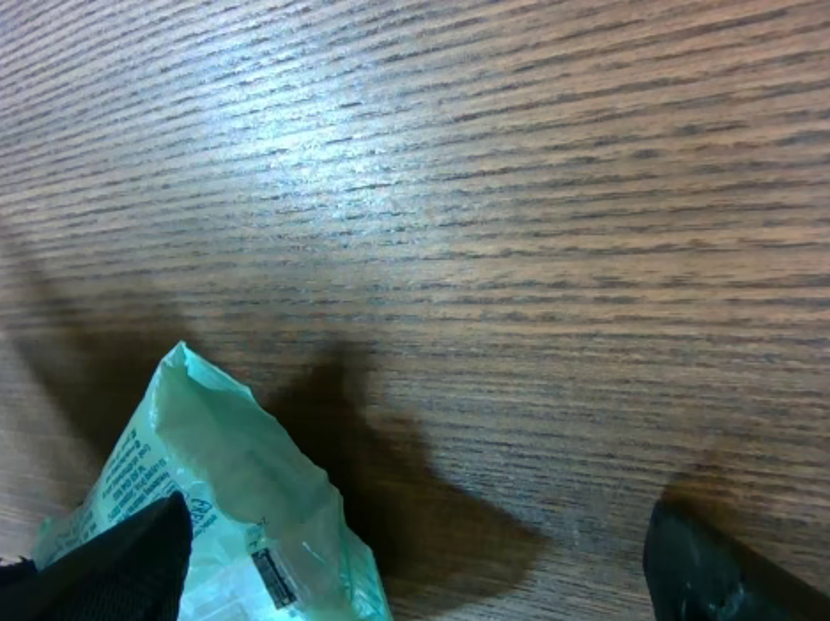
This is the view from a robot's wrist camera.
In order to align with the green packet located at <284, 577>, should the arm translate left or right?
Left, that's it.
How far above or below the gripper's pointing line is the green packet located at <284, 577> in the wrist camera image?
Moving 0.013 metres down aligns it.
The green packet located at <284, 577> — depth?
Its depth is about 0.101 metres.
